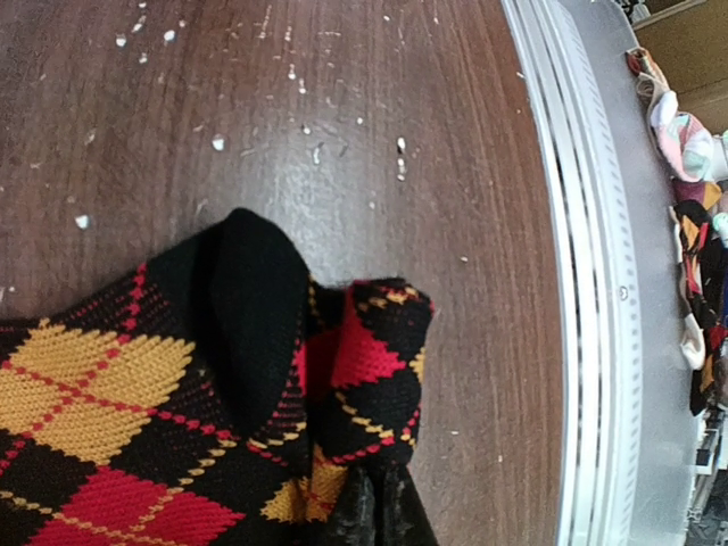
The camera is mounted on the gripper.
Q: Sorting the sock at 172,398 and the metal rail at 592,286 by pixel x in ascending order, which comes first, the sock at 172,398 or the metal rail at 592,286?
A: the sock
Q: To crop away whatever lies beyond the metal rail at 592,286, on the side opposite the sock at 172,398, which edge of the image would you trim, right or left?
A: right
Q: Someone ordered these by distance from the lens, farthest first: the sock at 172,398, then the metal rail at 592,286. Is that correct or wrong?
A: wrong
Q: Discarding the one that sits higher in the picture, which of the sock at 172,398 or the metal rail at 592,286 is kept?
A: the sock
